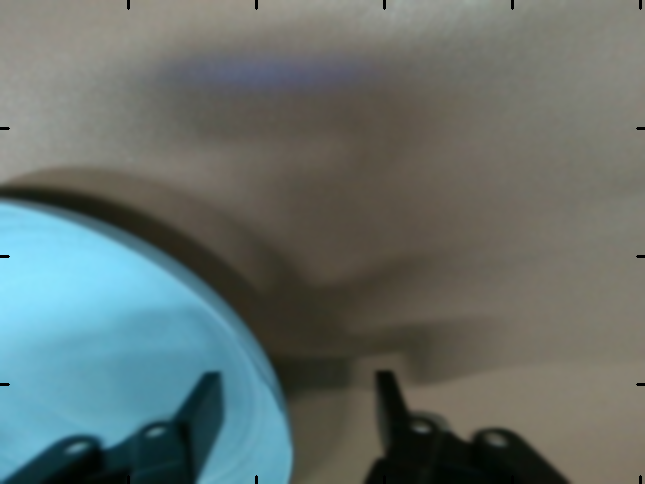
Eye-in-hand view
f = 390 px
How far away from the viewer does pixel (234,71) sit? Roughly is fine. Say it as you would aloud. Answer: twelve centimetres
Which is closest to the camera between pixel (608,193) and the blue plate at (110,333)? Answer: pixel (608,193)
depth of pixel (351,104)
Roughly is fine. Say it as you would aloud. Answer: thirteen centimetres
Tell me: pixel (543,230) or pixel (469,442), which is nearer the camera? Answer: pixel (469,442)
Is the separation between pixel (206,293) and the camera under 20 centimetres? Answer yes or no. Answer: yes
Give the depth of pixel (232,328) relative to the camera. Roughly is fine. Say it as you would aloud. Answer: fourteen centimetres
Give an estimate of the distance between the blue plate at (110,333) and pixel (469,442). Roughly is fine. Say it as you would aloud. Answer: fourteen centimetres
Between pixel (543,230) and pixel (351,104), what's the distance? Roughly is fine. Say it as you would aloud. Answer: eight centimetres
